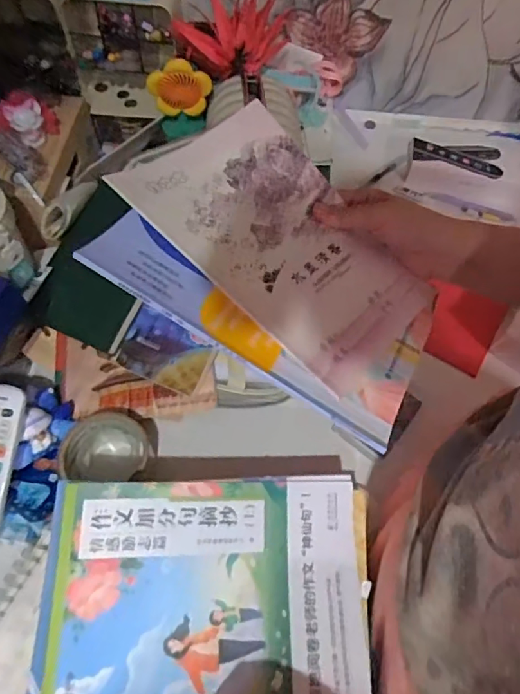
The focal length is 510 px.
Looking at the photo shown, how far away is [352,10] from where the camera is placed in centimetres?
68.0

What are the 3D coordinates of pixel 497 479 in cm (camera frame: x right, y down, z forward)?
(13.9, 7.6, 29.8)

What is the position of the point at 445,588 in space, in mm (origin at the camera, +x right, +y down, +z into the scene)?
(118, 152, 333)

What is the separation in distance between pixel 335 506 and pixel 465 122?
2.230ft

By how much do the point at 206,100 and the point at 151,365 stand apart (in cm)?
36.9

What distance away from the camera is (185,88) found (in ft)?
2.076

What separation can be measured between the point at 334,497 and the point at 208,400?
173 millimetres

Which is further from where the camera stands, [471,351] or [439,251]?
[471,351]

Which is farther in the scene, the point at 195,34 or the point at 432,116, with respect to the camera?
the point at 432,116

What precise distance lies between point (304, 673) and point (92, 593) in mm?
186

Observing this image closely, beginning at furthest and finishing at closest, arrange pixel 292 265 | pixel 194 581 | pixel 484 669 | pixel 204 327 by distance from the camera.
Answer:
pixel 194 581
pixel 292 265
pixel 204 327
pixel 484 669

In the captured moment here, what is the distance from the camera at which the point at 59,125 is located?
0.662 m

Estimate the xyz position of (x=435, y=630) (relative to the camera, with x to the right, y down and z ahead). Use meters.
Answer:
(0.110, 0.176, 0.330)

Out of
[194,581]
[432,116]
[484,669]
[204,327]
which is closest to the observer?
[484,669]

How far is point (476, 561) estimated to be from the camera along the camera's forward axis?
12.25 inches

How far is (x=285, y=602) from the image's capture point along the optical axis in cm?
46.5

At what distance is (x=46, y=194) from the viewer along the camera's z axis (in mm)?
621

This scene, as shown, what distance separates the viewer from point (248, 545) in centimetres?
47.8

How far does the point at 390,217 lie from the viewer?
428mm

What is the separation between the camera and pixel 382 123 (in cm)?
82.5

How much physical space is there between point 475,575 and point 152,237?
32.1cm

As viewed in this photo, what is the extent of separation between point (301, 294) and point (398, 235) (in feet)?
0.362
